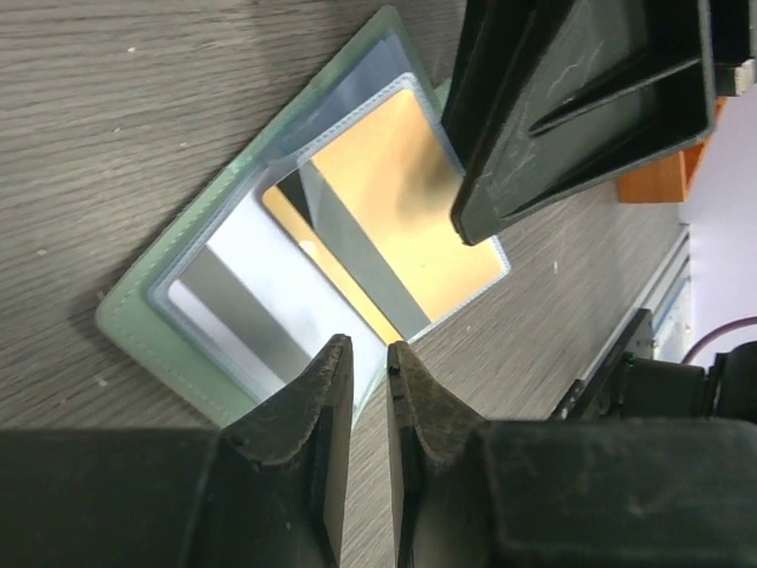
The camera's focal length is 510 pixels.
* **required lateral move for the white card at (253, 284):** Left
* **fingertip-to-gold card at (407, 200) distance:** 4.9 cm
* **forward distance from fingertips along the gripper's axis to the white card at (253, 284):** 1.5 cm
